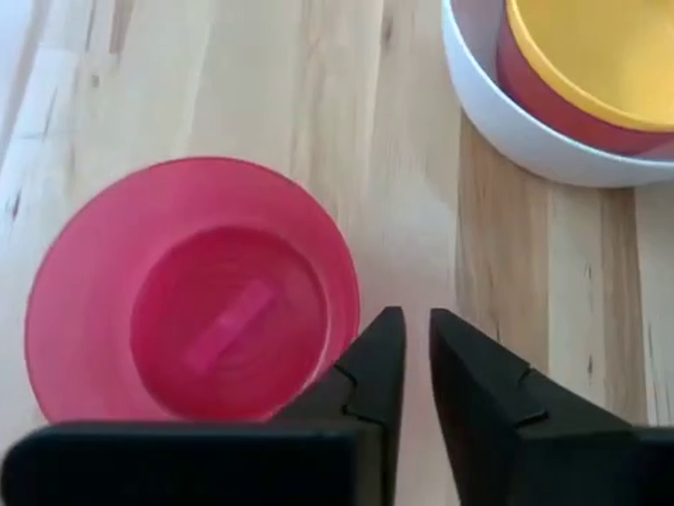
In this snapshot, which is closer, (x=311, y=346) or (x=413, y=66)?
(x=311, y=346)

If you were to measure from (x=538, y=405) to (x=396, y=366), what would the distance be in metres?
0.024

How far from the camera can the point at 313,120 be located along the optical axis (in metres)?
0.243

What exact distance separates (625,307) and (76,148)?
288 millimetres

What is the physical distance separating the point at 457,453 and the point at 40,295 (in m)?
0.164

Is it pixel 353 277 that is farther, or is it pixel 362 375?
pixel 353 277

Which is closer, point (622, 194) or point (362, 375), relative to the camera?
point (362, 375)

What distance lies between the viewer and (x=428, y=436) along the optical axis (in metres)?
0.199

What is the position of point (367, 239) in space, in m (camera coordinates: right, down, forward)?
(0.015, -0.007, 0.224)

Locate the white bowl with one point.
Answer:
(598, 160)

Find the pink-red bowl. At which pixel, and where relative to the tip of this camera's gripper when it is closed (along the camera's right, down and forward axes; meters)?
(191, 294), offset (-0.087, -0.001, 0.112)

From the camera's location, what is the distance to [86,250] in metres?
0.189

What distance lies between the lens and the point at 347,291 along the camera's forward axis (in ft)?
0.621

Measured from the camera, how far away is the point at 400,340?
0.283 feet

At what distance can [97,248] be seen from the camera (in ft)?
0.634

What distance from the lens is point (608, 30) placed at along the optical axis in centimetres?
22.9

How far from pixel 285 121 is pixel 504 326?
15.2cm

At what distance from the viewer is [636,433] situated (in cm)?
3.4

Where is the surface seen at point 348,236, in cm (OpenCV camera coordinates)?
(0.7, -0.8, 22.5)
